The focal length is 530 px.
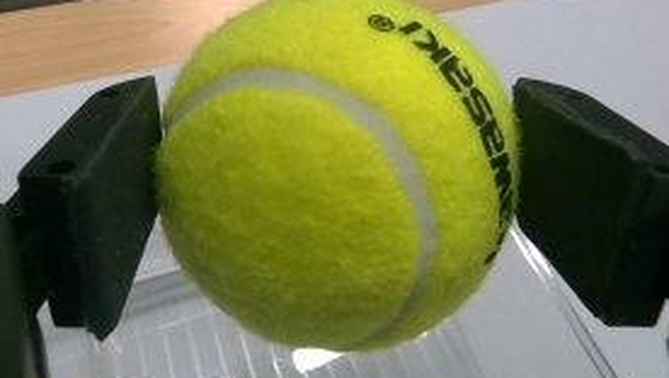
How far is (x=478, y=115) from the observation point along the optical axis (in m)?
0.09

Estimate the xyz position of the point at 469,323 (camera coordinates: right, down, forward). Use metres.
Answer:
(0.057, 0.058, 0.234)

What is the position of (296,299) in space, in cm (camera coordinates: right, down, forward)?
(-0.7, 1.9, 9.1)

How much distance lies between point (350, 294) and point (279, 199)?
0.065 ft

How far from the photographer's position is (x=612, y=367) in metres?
0.24

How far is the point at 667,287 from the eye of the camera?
0.273 ft

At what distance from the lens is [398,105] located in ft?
0.27

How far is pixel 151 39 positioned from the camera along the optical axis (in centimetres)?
34.0

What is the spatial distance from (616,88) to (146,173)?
0.32 metres

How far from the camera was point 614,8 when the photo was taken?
0.38 metres

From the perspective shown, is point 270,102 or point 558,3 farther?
point 558,3

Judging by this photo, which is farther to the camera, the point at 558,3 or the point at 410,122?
the point at 558,3

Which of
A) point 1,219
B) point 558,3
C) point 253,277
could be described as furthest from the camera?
point 558,3

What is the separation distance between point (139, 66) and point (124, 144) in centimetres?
26.7

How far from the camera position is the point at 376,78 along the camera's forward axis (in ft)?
0.27

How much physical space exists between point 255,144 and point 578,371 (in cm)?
20.5

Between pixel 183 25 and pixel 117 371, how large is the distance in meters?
0.24

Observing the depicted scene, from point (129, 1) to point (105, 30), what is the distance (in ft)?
0.11

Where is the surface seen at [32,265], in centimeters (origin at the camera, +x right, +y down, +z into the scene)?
(-4.3, 1.1, 7.2)

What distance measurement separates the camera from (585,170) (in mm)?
89

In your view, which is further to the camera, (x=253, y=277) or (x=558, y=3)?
(x=558, y=3)

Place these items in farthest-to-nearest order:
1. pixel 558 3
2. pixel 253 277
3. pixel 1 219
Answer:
pixel 558 3 → pixel 253 277 → pixel 1 219

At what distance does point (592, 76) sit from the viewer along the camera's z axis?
338mm
